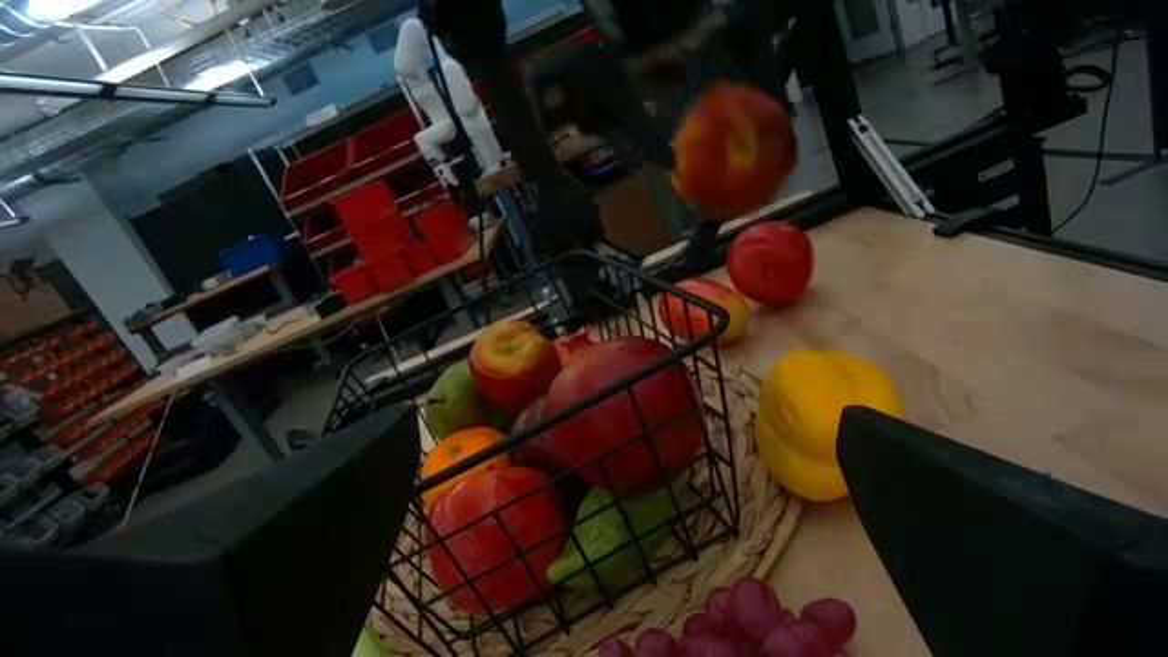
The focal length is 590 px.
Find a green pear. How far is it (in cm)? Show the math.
Location: (460, 409)
Edges: (433, 432), (482, 396)
Size in pixels = √((482 − 433)² + (432 − 396)²) = 61 px
True size ≈ 4.8 cm
Depth = focal length × true size ÷ size in pixels = 590 × 4.8 ÷ 61 = 46.4 cm
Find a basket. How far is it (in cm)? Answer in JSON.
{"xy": [687, 548], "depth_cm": 32.3}
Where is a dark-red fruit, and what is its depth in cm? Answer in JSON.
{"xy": [829, 612], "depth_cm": 23.5}
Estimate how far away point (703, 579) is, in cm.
30.4
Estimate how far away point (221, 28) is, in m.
4.17
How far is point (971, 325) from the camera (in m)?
0.42
